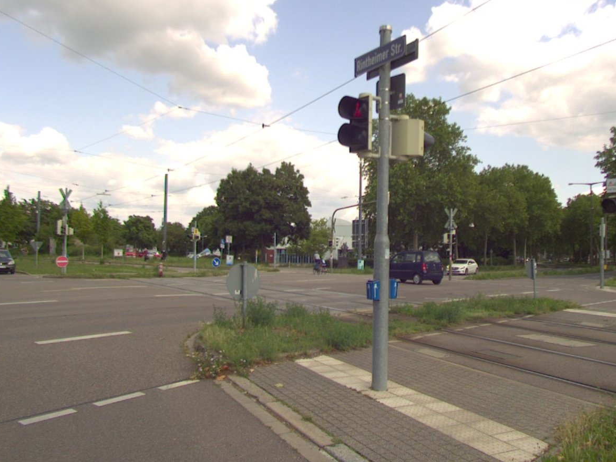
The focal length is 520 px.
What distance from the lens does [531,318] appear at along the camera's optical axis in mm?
12342

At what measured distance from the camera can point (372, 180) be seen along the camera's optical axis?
56.2m

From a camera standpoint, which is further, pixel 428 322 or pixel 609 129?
pixel 609 129

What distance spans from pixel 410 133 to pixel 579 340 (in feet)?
19.1

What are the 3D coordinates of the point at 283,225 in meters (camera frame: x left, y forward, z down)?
(2.93, 63.00, -0.63)

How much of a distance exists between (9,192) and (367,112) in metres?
49.2

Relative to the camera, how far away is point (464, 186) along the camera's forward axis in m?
53.7

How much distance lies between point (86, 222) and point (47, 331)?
2113 inches

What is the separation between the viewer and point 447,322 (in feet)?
34.3

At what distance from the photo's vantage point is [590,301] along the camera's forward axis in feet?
57.5

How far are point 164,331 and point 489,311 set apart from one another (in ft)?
27.7

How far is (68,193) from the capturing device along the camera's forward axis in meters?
32.8

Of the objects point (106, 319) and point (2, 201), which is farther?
point (2, 201)

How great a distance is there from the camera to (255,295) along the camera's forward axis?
8597 mm

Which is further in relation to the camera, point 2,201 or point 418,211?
point 418,211

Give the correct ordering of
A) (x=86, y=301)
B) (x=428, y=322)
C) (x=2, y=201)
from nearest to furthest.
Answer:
(x=428, y=322) → (x=86, y=301) → (x=2, y=201)

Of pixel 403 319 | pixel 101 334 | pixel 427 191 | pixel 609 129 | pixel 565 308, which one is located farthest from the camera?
pixel 427 191

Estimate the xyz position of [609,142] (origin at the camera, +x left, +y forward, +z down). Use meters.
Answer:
(-24.71, 42.34, -7.05)

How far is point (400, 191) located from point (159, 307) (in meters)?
39.3

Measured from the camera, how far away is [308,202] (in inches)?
2672

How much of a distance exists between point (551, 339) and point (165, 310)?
333 inches

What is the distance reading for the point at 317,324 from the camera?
9.60 meters

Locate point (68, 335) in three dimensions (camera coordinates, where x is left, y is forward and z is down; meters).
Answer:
(3.99, 8.85, 1.69)
